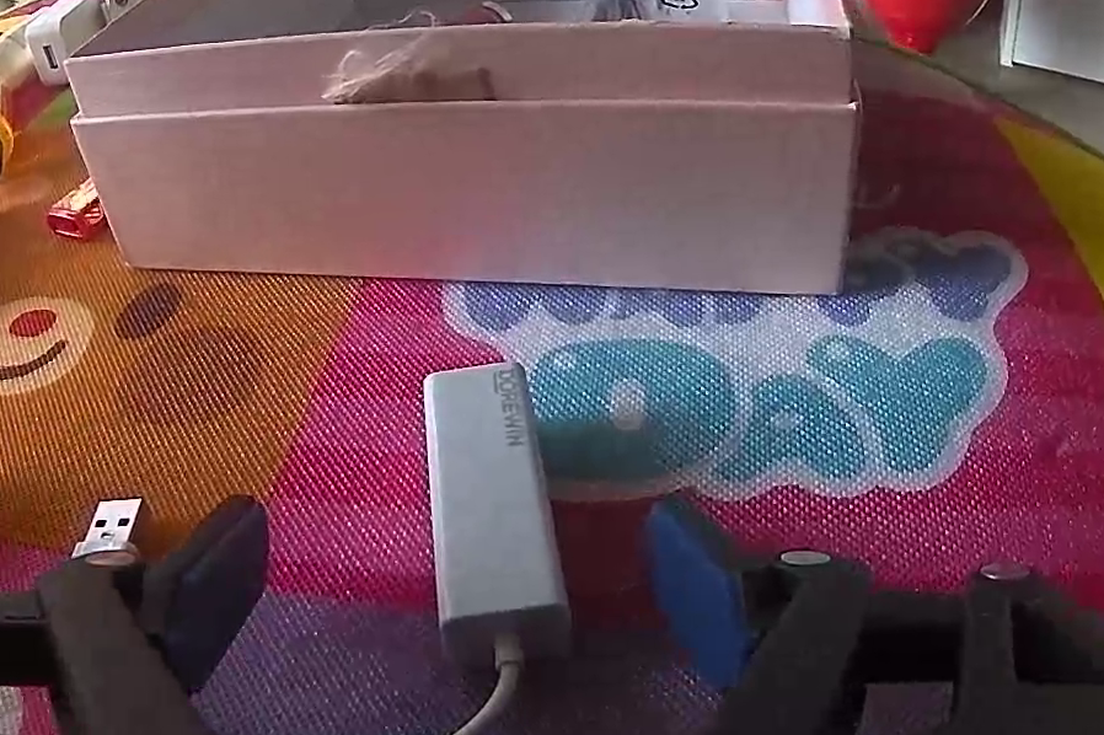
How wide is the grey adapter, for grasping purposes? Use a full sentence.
The real width of the grey adapter is roughly 0.021 meters.
